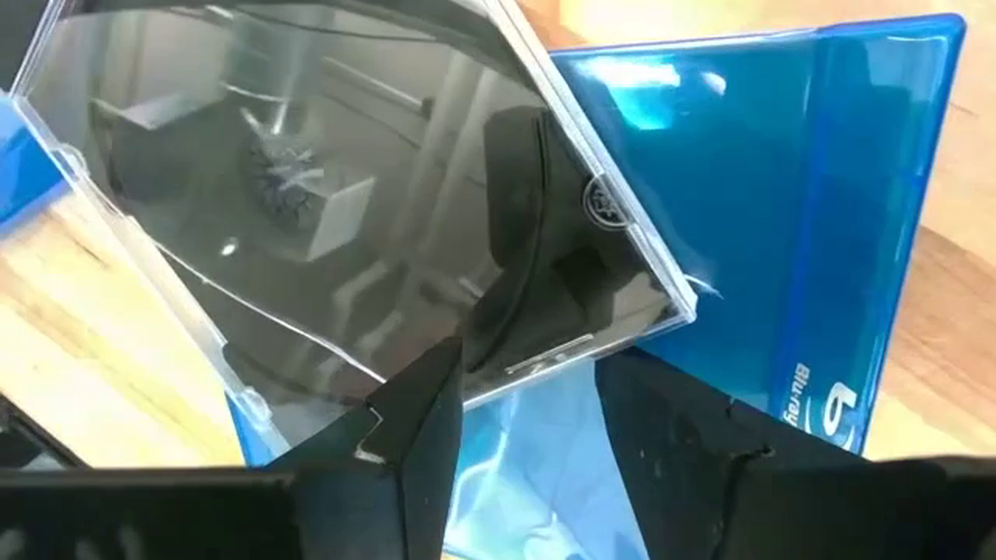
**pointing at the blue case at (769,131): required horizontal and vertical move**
0.034 m right; 0.050 m up

